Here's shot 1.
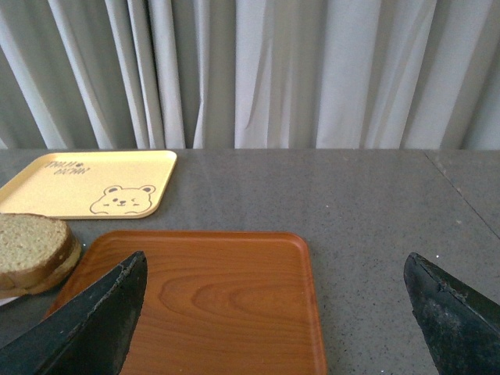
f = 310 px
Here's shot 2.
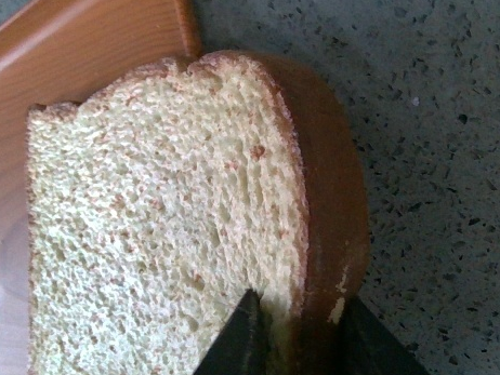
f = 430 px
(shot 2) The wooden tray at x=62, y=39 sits 19.3 centimeters from the camera.
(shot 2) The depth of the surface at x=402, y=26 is 12.3 centimeters.
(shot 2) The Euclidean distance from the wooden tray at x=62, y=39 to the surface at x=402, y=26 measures 14.5 centimeters.
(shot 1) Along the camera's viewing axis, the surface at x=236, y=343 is 32.6 centimeters out.
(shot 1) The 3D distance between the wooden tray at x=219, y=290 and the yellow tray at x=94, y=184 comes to 36.5 centimeters.
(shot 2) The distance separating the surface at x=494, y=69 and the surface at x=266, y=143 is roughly 6.8 centimeters.
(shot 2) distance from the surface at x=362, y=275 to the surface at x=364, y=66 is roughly 6.6 centimeters
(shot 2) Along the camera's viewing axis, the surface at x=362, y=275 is 9.4 centimeters out.
